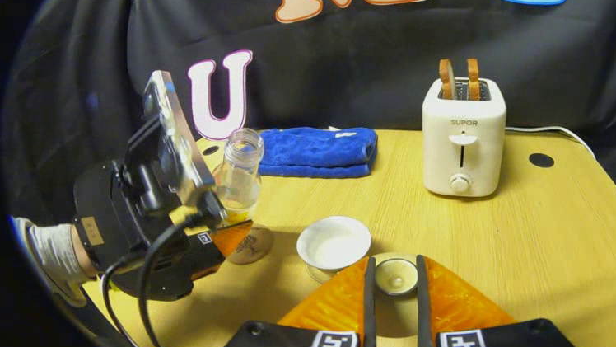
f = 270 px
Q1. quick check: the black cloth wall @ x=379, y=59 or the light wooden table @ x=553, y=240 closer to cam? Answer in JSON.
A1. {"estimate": "light wooden table"}

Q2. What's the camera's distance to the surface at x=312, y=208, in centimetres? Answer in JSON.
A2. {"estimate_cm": 46.7}

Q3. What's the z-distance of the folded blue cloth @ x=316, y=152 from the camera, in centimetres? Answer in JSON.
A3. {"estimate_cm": 59.6}

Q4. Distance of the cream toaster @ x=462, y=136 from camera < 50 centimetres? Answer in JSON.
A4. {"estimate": true}

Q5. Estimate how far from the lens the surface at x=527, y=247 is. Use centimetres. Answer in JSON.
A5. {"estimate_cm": 24.2}

